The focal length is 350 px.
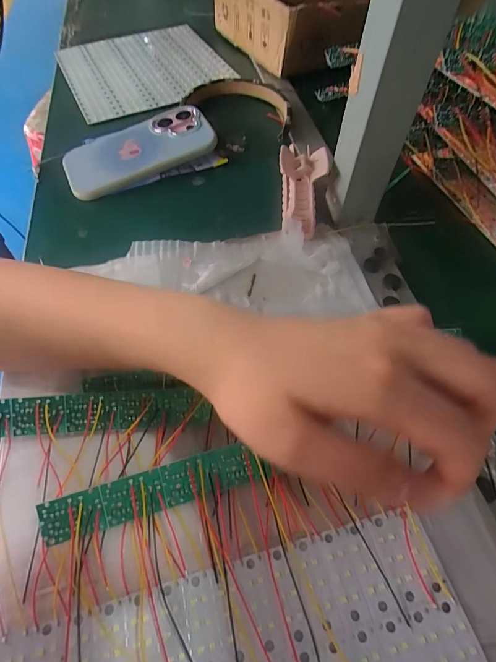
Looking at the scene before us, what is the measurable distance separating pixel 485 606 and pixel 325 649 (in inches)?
3.56

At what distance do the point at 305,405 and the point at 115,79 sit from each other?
1.933 feet

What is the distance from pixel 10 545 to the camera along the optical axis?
8.23 inches

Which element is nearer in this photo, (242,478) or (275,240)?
(242,478)

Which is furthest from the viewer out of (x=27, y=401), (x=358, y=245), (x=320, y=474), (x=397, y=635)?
(x=358, y=245)

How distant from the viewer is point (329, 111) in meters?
0.482

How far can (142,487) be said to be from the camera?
21.2 cm

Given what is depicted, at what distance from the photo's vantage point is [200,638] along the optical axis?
0.187 metres

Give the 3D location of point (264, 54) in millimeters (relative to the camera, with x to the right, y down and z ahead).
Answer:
(24, -403, 513)

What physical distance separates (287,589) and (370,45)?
1.155 ft

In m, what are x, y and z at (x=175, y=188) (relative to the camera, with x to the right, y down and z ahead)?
(-0.085, -0.168, 0.415)

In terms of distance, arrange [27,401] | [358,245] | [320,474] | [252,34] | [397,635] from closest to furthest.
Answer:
[320,474] < [397,635] < [27,401] < [358,245] < [252,34]

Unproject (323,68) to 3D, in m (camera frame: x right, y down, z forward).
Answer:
(0.108, -0.373, 0.501)

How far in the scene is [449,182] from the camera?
15.11 inches

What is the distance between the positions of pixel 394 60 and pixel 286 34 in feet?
1.019

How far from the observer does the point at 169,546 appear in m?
0.208

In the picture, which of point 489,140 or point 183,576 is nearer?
point 183,576

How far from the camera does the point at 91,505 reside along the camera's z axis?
207mm

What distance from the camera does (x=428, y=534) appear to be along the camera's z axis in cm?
20.9

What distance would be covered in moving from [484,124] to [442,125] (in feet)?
0.149

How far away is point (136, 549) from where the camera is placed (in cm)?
20.6

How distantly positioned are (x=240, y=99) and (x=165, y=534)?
52.0cm
